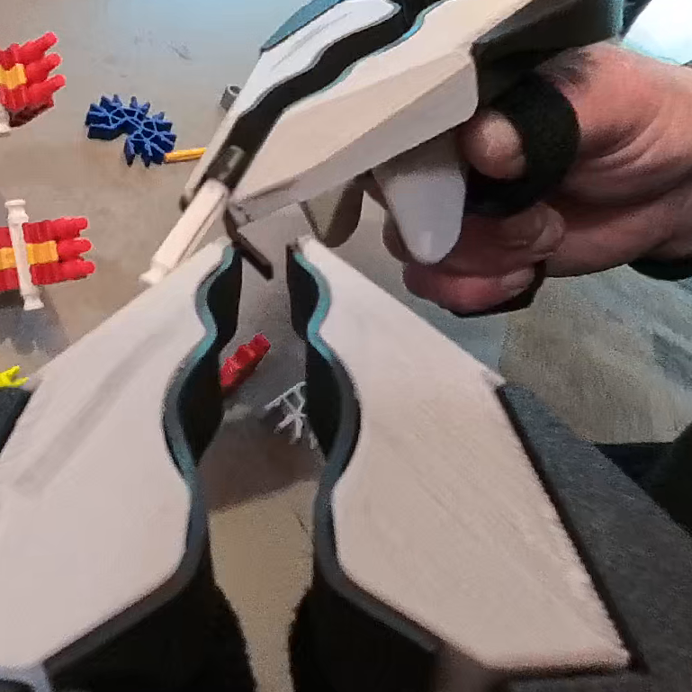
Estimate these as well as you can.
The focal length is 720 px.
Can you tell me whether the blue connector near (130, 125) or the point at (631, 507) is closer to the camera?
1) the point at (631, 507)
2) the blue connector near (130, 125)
1
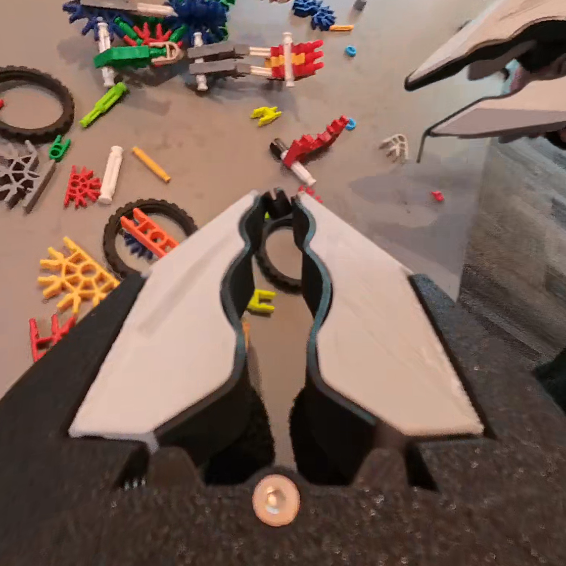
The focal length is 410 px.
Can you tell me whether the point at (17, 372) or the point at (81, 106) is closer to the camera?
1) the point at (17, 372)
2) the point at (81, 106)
1
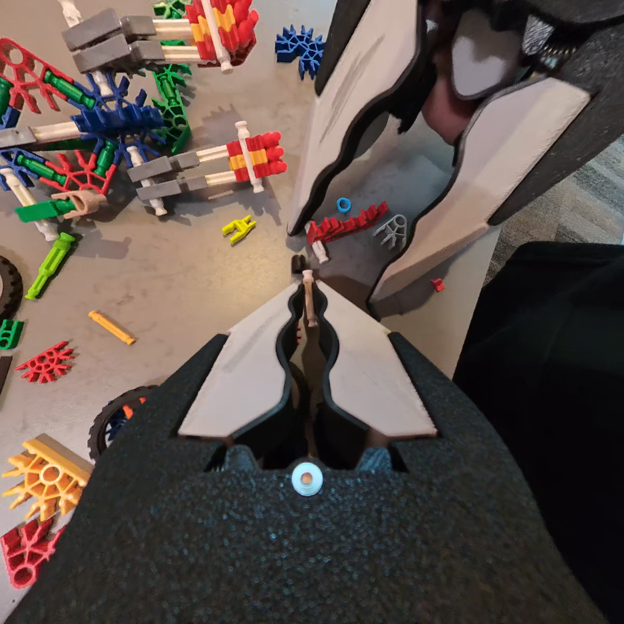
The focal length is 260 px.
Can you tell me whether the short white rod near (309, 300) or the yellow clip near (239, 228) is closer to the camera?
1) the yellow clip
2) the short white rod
2
